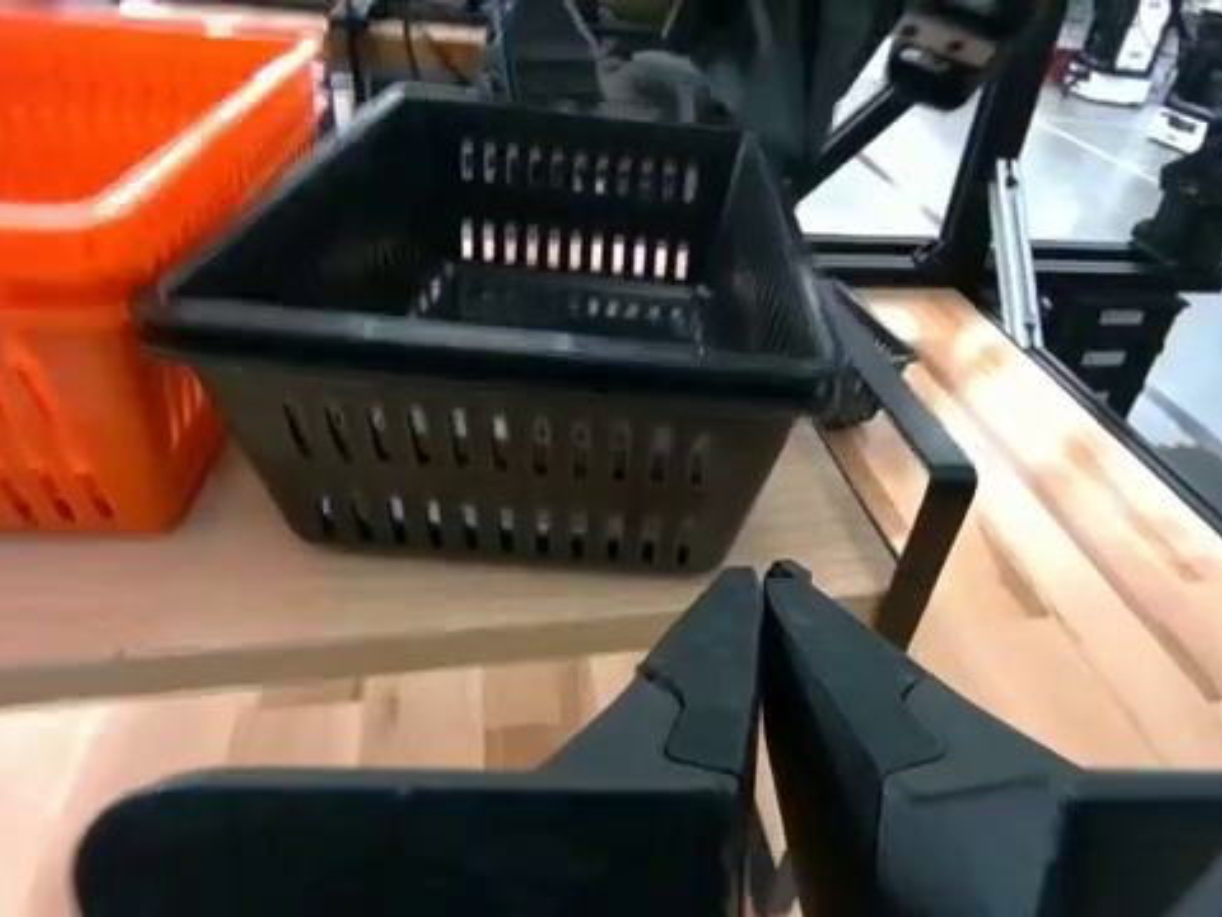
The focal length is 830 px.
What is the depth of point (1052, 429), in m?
0.54
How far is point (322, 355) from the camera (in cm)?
13.1
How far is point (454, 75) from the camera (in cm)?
145.6
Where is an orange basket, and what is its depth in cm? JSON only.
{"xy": [87, 128], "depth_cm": 23.8}
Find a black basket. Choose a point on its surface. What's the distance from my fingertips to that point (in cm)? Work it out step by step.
Where the fingertips would meet: pixel (771, 610), depth ≈ 11.0 cm
Black basket: pixel (500, 334), depth ≈ 13.5 cm
Forward = object depth - fingertip depth = 13.5 - 11.0 = 2.5 cm
Right of the fingertips ≈ -4.2 cm
Down from the fingertips ≈ -4.1 cm
Straight-line distance = √(forward² + right² + down²) = √(2.5² + (-4.2)² + (-4.1)²) = 6.4 cm
